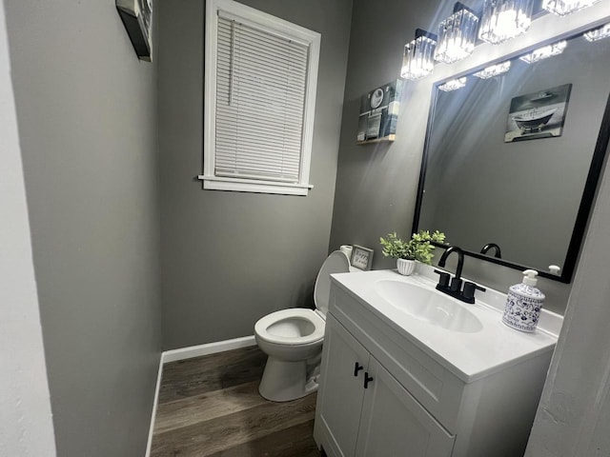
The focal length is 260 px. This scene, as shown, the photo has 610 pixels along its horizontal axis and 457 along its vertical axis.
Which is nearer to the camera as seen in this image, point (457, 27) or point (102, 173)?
point (102, 173)

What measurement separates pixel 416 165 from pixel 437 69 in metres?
0.48

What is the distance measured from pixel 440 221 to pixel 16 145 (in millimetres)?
1429

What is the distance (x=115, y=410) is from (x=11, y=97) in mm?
804

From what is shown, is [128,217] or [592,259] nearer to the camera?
[592,259]

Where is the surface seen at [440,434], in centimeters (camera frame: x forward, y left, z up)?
(70, -37, -56)

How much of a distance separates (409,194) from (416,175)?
109 mm

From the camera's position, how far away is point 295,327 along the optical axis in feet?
5.83

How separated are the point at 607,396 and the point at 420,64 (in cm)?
142

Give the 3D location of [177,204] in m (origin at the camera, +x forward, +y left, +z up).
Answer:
(1.68, 0.82, 0.16)

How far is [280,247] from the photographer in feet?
6.67

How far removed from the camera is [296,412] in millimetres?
1539

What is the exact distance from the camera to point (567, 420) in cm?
43

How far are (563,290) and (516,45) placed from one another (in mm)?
923

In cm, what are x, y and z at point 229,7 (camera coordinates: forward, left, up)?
(157, 46, 133)

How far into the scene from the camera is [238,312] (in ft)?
6.59

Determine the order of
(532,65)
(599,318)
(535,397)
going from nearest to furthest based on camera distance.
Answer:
(599,318) < (535,397) < (532,65)

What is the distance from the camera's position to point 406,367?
0.82 m

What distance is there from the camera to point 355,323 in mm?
1062

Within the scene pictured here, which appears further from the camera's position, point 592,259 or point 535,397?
point 535,397

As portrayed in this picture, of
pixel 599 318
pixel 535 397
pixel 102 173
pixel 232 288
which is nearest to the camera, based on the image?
pixel 599 318

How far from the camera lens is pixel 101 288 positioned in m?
0.59

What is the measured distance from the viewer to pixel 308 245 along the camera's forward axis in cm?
213
